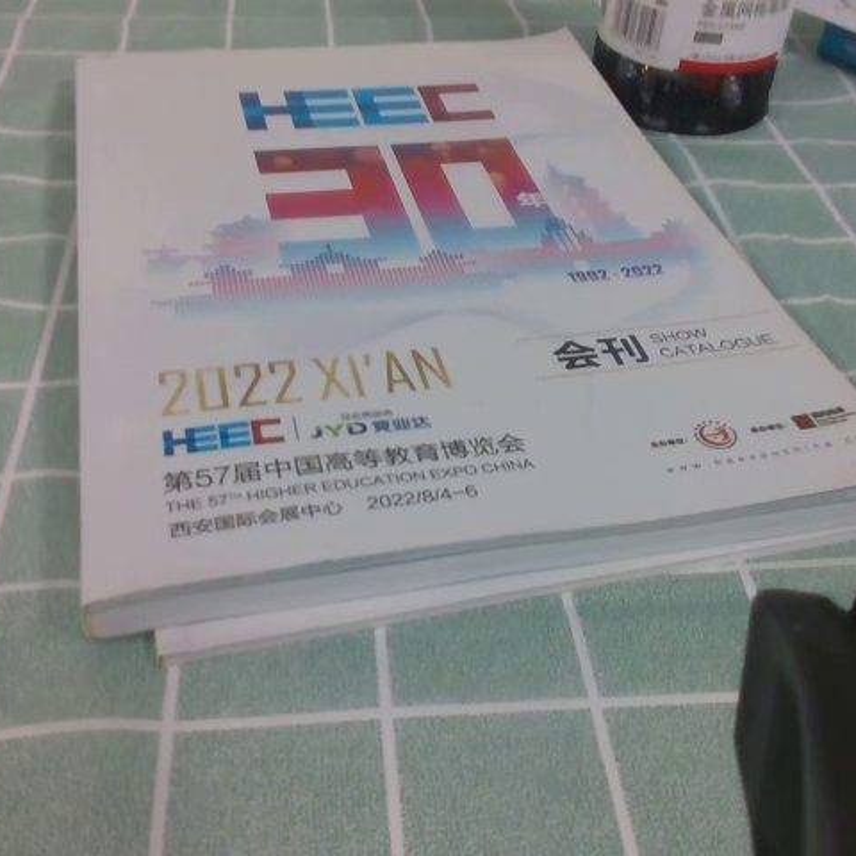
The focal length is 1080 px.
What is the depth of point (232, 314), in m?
0.333
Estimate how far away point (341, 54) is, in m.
0.477
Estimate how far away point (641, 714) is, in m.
0.253
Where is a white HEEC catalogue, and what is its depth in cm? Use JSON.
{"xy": [450, 320], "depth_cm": 33.6}
